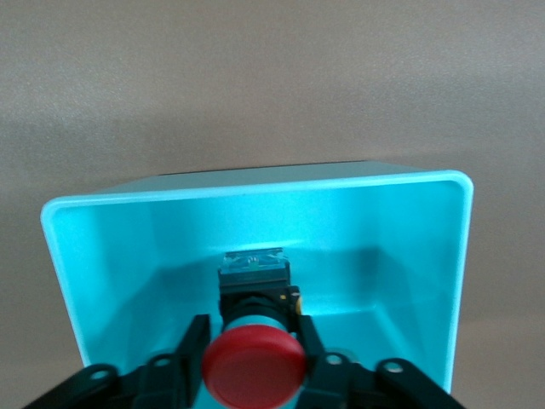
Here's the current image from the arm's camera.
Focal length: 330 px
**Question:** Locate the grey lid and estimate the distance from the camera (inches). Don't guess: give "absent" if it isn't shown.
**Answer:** absent

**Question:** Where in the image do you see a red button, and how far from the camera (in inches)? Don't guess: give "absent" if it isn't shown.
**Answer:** (x=256, y=371), 5 inches

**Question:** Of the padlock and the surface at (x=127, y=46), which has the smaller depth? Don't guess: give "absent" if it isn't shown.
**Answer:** absent

